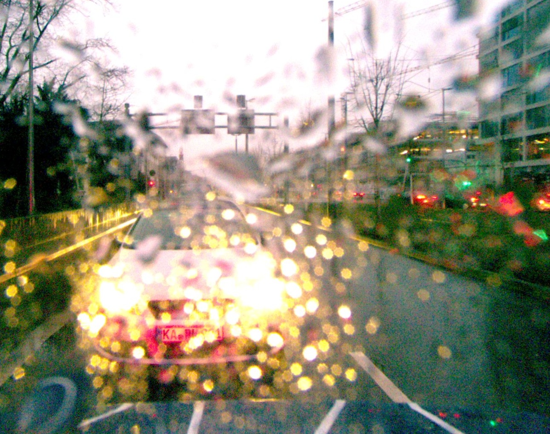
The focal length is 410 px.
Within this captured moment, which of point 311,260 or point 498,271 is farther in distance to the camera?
point 311,260

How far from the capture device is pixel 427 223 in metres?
17.7

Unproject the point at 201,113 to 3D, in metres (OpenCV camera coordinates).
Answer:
(-5.32, -7.29, 28.21)

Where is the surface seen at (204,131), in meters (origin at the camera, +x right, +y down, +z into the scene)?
(-5.16, -6.02, 28.31)

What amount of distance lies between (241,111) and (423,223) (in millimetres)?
15704

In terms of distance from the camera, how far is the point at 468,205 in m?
33.8

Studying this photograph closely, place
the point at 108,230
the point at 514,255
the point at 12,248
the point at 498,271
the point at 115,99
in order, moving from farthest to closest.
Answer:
1. the point at 115,99
2. the point at 108,230
3. the point at 514,255
4. the point at 12,248
5. the point at 498,271

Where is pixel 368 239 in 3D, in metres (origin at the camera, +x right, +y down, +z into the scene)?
(2.47, 0.60, 12.37)

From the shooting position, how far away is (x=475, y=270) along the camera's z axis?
7953mm

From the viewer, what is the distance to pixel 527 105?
2219 inches

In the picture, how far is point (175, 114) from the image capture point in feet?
90.2

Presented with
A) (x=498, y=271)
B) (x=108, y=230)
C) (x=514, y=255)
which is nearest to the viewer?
(x=498, y=271)

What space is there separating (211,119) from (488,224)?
1801cm

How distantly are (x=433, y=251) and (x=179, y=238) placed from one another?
638cm

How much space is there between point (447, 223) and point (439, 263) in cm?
1011

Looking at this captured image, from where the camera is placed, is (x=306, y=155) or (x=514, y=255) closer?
(x=514, y=255)

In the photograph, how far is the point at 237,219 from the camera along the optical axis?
5.15 meters

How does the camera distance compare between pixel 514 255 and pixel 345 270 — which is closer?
pixel 345 270

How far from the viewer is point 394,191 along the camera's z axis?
253 feet

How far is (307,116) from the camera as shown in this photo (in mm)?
24157

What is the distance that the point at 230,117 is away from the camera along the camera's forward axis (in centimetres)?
2856

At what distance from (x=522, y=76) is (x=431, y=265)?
58.4 metres

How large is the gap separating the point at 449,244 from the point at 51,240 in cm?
1109
